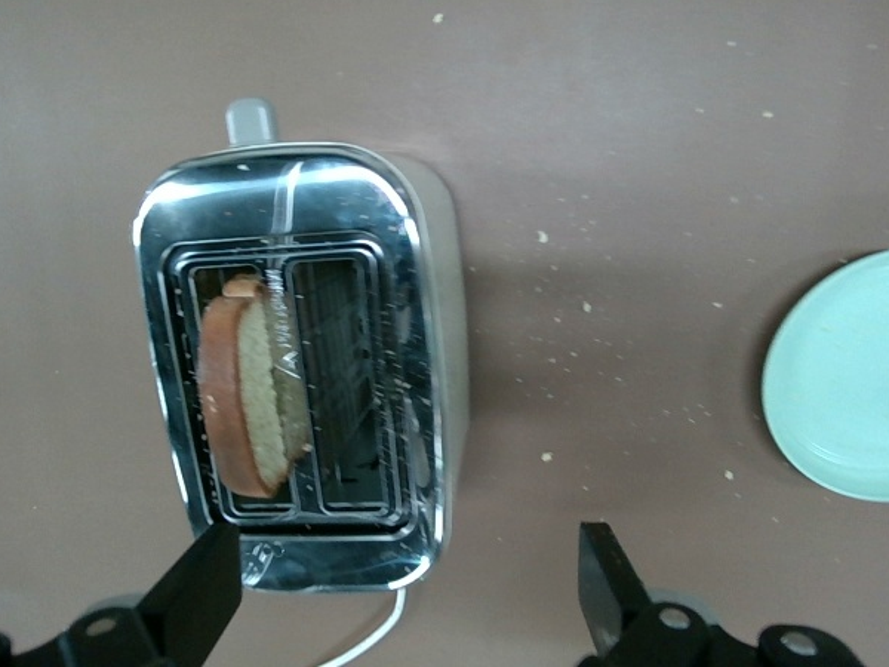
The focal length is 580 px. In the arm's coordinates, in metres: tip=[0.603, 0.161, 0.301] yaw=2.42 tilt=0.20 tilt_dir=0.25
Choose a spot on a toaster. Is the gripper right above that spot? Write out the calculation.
Toaster: pixel (345, 229)
Going straight down, the gripper lands at: (479, 298)
Error right in the image ≈ -0.051 m
Error up in the image ≈ 0.075 m
Image right, in the arm's axes = (cos(yaw), sin(yaw)) = (cos(2.42), sin(2.42)) = (-0.751, 0.661)
Image up, in the arm's axes = (-sin(yaw), cos(yaw)) = (-0.661, -0.751)
Move = error right · image right + error up · image up = -0.051 · (-0.751, 0.661) + 0.075 · (-0.661, -0.751) = (-0.011, -0.090) m
New position = tip + move = (0.603, 0.161) + (-0.011, -0.090) = (0.592, 0.071) m
Length of the move = √((-0.011)² + (-0.090)²) = 0.091 m
Lined up (within 0.02 m)? 0.091 ≥ 0.02, so no
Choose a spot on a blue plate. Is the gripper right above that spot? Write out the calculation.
Blue plate: pixel (839, 377)
Going straight down, the gripper lands at: (479, 298)
Error right in the image ≈ 0.280 m
Error up in the image ≈ -0.060 m
Image right, in the arm's axes = (cos(yaw), sin(yaw)) = (cos(2.42), sin(2.42)) = (-0.751, 0.661)
Image up, in the arm's axes = (-sin(yaw), cos(yaw)) = (-0.661, -0.751)
Move = error right · image right + error up · image up = 0.280 · (-0.751, 0.661) + (-0.060) · (-0.661, -0.751) = (-0.171, 0.230) m
New position = tip + move = (0.603, 0.161) + (-0.171, 0.230) = (0.432, 0.391) m
Length of the move = √((-0.171)² + 0.230²) = 0.287 m
Lined up (within 0.02 m)? 0.287 ≥ 0.02, so no
